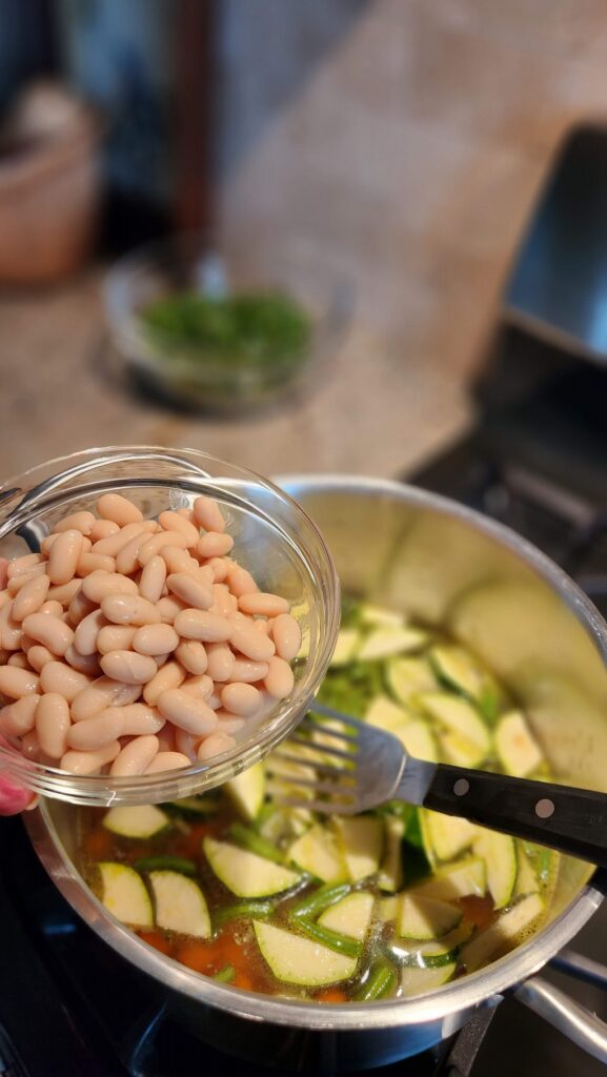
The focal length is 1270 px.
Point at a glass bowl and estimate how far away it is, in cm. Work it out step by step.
Location: (231, 350)
Edge pixels: (106, 316), (344, 324)
Span in the image = sqrt((344 - 106)^2 + (324 - 316)^2) = 238 px
Physical span ≈ 17.3 cm
Distance from the camera = focal length * physical span / span in the image = 1270 * 17.3 / 238 = 92.3 cm
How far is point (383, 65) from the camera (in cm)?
83.1
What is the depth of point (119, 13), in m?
0.983
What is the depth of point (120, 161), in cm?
108.2
